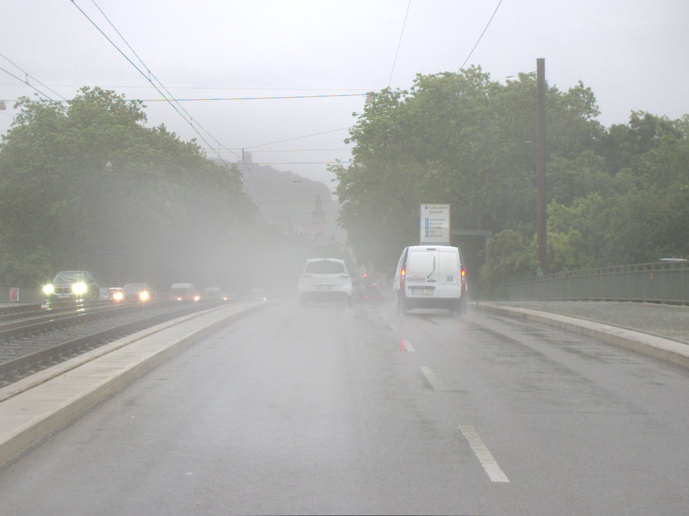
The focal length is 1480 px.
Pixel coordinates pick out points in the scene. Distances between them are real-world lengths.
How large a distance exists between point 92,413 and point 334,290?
116 feet

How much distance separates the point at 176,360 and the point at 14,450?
881cm

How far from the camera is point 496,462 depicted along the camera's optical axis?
1034 centimetres

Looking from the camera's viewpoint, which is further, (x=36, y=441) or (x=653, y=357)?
(x=653, y=357)

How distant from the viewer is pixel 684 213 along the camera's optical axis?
2946 inches

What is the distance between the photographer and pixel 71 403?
40.5ft

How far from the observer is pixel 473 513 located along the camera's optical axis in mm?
8523

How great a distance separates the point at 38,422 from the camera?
11019 millimetres

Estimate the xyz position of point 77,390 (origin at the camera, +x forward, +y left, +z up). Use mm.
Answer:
(13531, 2442, -1210)

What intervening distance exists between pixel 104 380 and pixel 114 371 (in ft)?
3.17

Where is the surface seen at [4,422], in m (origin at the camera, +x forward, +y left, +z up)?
(10.89, 2.50, -1.21)

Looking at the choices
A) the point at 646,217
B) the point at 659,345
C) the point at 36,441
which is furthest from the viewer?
the point at 646,217

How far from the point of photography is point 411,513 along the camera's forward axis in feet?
27.5

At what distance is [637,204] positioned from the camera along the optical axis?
79.2 m

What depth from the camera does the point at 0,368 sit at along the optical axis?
58.4 ft

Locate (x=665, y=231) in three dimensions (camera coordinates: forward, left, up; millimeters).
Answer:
(74321, -16169, 1315)

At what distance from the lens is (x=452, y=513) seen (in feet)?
27.7

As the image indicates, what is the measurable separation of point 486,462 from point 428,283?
26.0 metres

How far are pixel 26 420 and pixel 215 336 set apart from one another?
12775 millimetres

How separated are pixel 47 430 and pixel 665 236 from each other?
6603 cm

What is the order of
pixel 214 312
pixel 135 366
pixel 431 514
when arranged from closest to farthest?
pixel 431 514 → pixel 135 366 → pixel 214 312

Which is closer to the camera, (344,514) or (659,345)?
(344,514)

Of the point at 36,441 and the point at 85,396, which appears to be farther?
the point at 85,396
